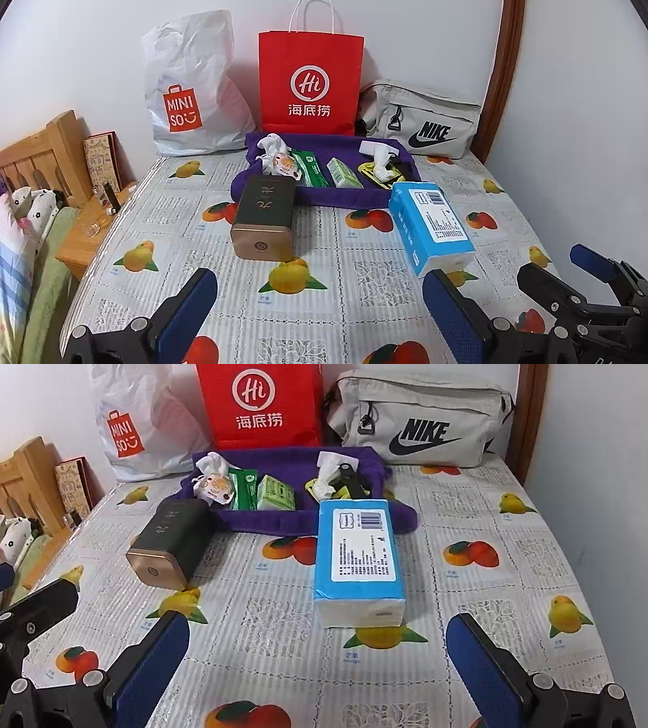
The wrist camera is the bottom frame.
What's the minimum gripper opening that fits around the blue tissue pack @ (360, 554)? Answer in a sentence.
The span of the blue tissue pack @ (360, 554) from edge to edge is 88mm.
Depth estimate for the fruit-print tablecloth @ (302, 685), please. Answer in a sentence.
The photo places the fruit-print tablecloth @ (302, 685) at a depth of 267mm.
